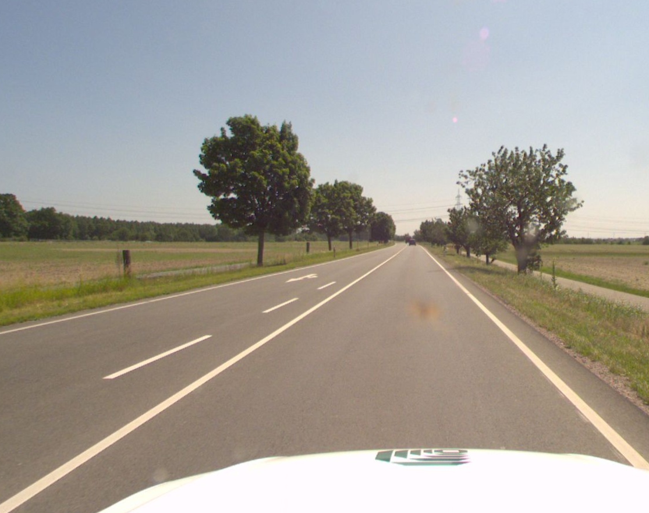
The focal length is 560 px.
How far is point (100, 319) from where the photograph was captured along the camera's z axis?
40.7 feet

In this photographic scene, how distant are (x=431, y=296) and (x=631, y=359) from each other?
27.2 ft

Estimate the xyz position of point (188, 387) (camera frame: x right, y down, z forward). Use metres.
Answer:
(-1.37, 1.35, 6.34)

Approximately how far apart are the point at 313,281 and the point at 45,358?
13725 mm

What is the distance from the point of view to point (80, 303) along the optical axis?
52.0ft

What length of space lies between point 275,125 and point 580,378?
33.6 meters

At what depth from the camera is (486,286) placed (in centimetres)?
1717

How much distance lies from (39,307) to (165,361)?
8.37 metres

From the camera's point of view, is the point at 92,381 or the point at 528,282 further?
the point at 528,282

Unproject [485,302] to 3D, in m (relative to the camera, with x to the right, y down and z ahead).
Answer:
(3.92, 1.08, 13.13)

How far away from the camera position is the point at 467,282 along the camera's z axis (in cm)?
1912

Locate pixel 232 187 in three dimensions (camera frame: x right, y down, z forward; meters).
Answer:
(-5.19, -4.13, 34.85)

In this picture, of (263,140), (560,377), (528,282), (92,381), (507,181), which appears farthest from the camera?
(263,140)

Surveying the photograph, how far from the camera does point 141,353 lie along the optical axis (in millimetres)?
8451

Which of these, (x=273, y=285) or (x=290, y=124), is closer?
(x=273, y=285)

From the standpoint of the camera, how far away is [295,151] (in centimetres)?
3868

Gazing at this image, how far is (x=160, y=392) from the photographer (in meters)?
6.20

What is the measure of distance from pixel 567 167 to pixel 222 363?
954 inches

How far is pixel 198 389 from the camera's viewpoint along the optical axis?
626 centimetres

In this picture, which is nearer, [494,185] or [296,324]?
[296,324]

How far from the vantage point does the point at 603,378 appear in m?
5.76

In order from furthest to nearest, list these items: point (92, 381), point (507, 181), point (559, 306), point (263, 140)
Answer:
point (263, 140), point (507, 181), point (559, 306), point (92, 381)

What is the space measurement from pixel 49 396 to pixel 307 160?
33863 mm
